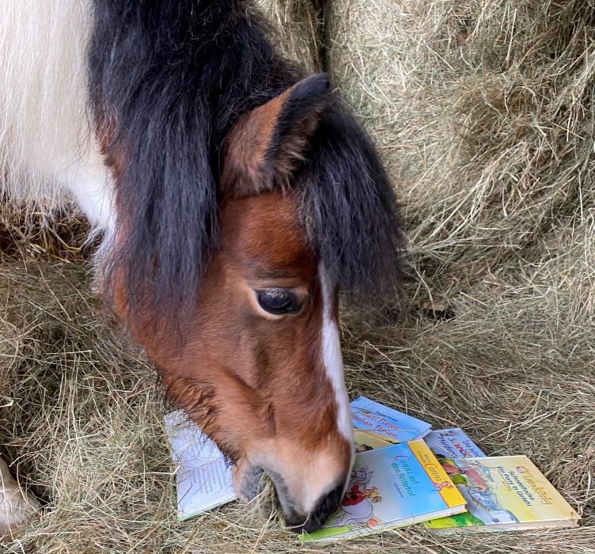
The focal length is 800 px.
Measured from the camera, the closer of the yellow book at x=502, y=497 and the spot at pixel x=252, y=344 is the spot at pixel x=252, y=344.
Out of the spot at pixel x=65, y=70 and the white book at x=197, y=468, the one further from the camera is the white book at x=197, y=468.
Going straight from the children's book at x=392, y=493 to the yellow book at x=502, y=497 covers 0.14 m.
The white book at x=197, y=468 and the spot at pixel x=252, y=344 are 0.27 m apart.
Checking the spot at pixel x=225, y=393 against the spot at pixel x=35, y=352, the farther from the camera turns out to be the spot at pixel x=35, y=352.
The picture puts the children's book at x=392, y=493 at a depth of 0.96 m.
